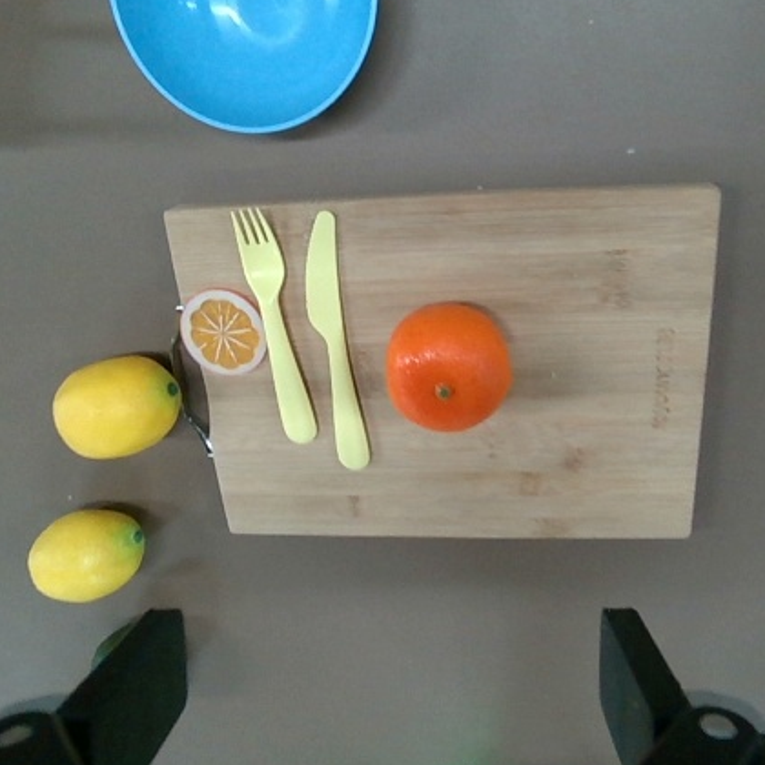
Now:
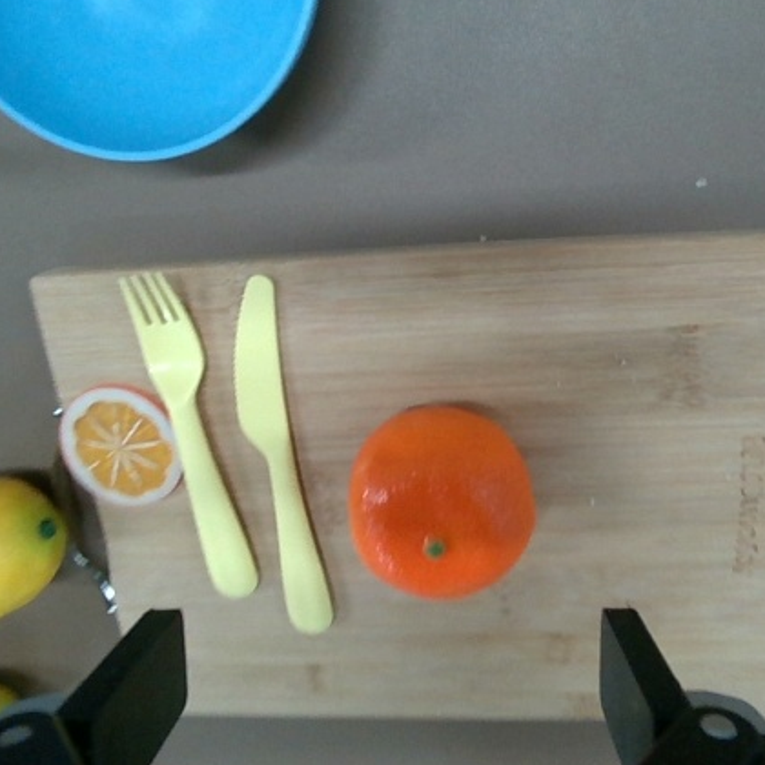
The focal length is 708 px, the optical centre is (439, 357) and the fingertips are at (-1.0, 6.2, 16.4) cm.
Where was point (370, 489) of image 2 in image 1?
[400, 353]
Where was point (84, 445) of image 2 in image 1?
[197, 331]
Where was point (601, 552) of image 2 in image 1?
[560, 412]
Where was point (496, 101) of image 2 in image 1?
[490, 92]
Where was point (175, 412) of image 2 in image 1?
[264, 307]
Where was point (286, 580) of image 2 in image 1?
[337, 431]
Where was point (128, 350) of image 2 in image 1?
[231, 263]
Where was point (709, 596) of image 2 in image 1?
[635, 445]
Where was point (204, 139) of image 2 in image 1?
[295, 120]
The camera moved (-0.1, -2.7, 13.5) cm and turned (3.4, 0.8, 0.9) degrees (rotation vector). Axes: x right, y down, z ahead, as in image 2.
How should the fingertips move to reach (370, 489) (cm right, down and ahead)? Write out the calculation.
Same point in image 1: (400, 353)
Lens distortion: small
Corrected for the turn = (400, 353) rotated by (-3.4, -0.8, -0.9) degrees = (390, 396)
Shift in y = 396 - 489 = -93 px
Pixels from centre = 396 - 357 = 39 px
Depth = (focal length * move down - pixels from centre * move ahead) / shift = (708 * (-2.7) - 39 * 13.5) / (-93) = (-1911.6 - 526.5) / (-93) = -2438.1 / (-93) = 26.2 cm
Right of the camera = (x - centre x) * depth / focal length = (370 - 439) * 26.2 / 708 = -2.6 cm
Down from the camera = (y - centre y) * depth / focal length = (489 - 357) * 26.2 / 708 = 4.9 cm
From the fingertips = (right, down, depth) - fingertips = (-2.6, 4.9, 26.2) - (-1.0, 6.2, 16.4) = (-1.6, -1.3, 9.8) cm
Between the fingers? no
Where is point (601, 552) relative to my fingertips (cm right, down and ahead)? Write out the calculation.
Same point in image 1: (560, 412)
Lens distortion: small
Corrected for the turn = (560, 412) rotated by (-3.4, -0.8, -0.9) degrees = (552, 452)
Shift in y = 452 - 552 = -100 px
Pixels from centre = 452 - 357 = 95 px
Depth = (focal length * move down - pixels from centre * move ahead) / shift = (708 * (-2.7) - 95 * 13.5) / (-100) = (-1911.6 - 1282.5) / (-100) = -3194.1 / (-100) = 31.9 cm
Right of the camera ≈ 7.4 cm
Down from the camera ≈ 8.9 cm
From the fingertips = (right, down, depth) - fingertips = (7.4, 8.9, 31.9) - (-1.0, 6.2, 16.4) = (8.4, 2.7, 15.5) cm
Between the fingers? no
